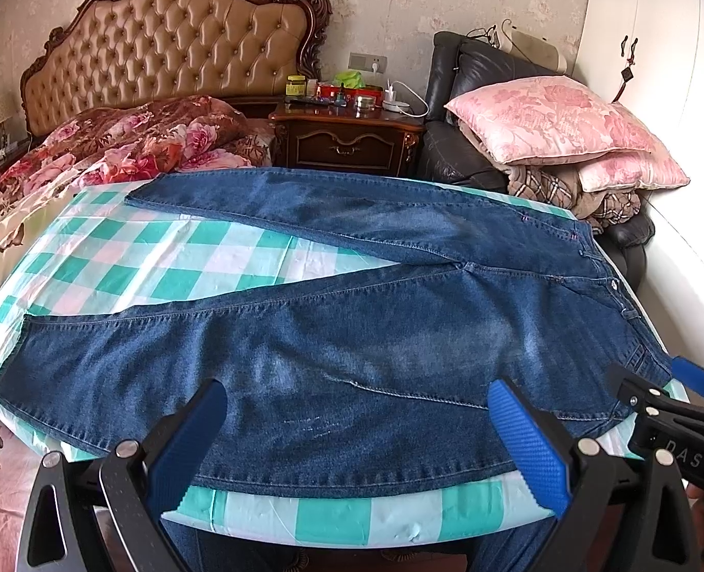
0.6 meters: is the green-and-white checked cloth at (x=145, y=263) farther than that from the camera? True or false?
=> False.
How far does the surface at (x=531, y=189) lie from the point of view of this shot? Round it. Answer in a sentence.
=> The surface at (x=531, y=189) is at a depth of 0.71 meters.
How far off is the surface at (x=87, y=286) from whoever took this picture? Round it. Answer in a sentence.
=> The z-distance from the camera to the surface at (x=87, y=286) is 0.34 meters.
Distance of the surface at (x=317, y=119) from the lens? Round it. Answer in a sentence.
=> From the viewpoint of this photo, the surface at (x=317, y=119) is 1.00 meters away.
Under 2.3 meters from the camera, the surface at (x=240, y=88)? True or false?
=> True.
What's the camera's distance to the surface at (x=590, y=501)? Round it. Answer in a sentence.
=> The surface at (x=590, y=501) sits 0.04 meters from the camera.
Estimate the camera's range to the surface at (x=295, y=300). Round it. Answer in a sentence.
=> The distance between the lens and the surface at (x=295, y=300) is 0.35 meters.
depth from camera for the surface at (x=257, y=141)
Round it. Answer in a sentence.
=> The distance from the camera to the surface at (x=257, y=141) is 1.08 meters.
